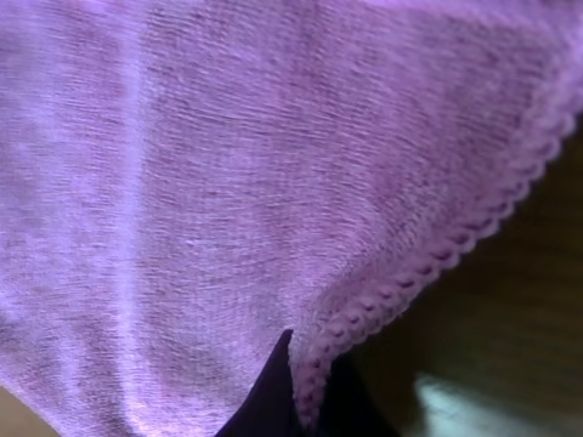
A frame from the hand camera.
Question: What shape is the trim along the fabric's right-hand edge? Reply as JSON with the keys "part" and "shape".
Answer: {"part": "fabric trim", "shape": "scalloped"}

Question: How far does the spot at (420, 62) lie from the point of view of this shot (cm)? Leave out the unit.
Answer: 7.6

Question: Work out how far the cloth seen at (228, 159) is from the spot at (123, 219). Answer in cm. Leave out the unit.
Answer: 4.5

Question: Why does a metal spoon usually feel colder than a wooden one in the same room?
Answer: Metal conducts heat away from your hand faster than wood does, so it feels colder even at the same temperature.

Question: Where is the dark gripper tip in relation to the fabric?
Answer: The dark gripper tip is at the bottom of the view, right next to the fabric's scalloped edge.

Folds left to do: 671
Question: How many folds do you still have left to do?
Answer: I have 671 folds left to do.

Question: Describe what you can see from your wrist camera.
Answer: A pinkish-purple fabric with a soft, ribbed texture and a scalloped edge fills most of the view. A dark, pointed gripper tip is at the bottom, where the fabric gathers. Behind the fabric is a blurry brownish surface with a pale reflection near the bottom right.

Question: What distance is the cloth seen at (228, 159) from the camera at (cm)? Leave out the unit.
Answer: 10.1

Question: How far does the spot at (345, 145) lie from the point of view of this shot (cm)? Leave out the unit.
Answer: 8.6

